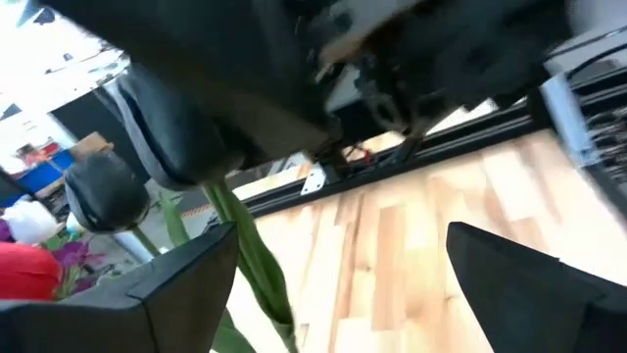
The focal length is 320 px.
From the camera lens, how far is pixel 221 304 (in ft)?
0.300

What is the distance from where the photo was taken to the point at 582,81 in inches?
19.71

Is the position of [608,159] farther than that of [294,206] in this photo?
No

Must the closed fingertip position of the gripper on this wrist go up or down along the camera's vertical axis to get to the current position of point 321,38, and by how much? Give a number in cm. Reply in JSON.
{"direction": "up", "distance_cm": 5.9}

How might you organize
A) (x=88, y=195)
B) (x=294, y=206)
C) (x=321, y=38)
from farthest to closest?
(x=294, y=206) > (x=88, y=195) > (x=321, y=38)

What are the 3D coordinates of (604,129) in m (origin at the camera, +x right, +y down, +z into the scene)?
(0.406, -0.069, 0.441)

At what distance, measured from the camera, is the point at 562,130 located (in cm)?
42.1

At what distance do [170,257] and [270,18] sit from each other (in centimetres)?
6.5

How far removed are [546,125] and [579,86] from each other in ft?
0.304

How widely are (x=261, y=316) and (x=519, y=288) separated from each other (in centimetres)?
46.3

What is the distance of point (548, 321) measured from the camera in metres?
0.067

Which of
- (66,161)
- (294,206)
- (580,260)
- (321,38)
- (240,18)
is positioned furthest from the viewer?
(66,161)

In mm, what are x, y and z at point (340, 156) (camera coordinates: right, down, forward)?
(48, -45, 626)

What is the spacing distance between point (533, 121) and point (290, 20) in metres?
0.535

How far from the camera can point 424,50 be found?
8.8 cm

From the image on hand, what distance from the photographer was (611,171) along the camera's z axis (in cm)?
37.6

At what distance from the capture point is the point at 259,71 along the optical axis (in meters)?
0.071

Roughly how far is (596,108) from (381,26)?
54.7 centimetres

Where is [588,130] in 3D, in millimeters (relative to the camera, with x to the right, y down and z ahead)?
(388, -69, 447)

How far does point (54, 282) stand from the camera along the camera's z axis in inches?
5.62

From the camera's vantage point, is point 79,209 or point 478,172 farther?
point 478,172

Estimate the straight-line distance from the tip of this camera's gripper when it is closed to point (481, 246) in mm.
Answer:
42

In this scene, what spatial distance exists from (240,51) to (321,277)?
1.477 feet

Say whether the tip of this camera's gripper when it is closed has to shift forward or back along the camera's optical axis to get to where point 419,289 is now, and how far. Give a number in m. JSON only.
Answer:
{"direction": "forward", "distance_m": 0.270}

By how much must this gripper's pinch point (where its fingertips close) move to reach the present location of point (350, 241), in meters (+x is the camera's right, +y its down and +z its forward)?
(0.045, 0.081, 0.403)

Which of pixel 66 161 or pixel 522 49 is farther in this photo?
pixel 66 161

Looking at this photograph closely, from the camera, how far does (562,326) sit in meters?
0.063
